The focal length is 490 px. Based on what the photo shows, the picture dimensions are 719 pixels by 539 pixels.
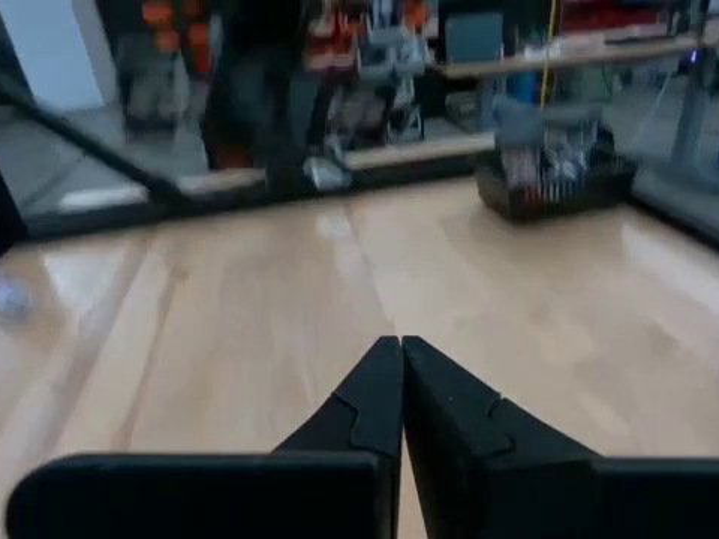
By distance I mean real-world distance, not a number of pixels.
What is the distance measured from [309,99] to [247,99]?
40 millimetres

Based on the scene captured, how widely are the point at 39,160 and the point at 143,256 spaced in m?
4.464

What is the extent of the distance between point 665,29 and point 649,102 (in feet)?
5.951

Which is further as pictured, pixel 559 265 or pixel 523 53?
pixel 523 53

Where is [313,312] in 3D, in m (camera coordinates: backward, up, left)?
(-0.416, -0.037, 0.039)

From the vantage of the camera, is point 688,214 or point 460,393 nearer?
point 460,393

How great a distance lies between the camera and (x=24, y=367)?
38.2 cm

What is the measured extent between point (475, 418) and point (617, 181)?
20.95 inches

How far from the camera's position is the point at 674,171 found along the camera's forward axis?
2.759 meters

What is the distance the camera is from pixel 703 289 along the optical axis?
1.274 ft

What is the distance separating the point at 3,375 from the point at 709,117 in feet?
13.363

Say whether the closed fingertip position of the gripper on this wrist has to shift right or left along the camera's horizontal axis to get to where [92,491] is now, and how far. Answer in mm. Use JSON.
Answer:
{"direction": "left", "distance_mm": 28}

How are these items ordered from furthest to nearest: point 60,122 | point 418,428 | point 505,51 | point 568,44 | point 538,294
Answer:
point 568,44 > point 505,51 > point 60,122 > point 538,294 > point 418,428

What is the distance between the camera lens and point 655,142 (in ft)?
10.341

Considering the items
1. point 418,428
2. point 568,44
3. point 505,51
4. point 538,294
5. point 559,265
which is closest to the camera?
point 418,428

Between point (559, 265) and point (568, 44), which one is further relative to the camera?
point (568, 44)

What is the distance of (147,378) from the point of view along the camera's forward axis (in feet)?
1.179

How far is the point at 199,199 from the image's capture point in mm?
621

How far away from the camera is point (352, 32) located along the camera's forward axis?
203.7 centimetres

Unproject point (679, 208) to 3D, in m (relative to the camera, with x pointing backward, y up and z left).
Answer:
(-0.479, 0.060, -0.316)

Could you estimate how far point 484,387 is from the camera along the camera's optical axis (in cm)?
7.8

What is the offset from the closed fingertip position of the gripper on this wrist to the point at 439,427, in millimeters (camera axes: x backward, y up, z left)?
(37, -5, -3)

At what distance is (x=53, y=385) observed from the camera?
1.182 ft

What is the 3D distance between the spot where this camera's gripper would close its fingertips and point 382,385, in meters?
0.031

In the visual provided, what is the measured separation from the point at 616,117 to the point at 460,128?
1.170 m

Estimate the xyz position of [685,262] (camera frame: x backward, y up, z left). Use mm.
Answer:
(-426, 6, -286)

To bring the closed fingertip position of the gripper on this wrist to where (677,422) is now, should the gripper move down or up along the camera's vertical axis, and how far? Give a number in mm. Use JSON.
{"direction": "down", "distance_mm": 70}
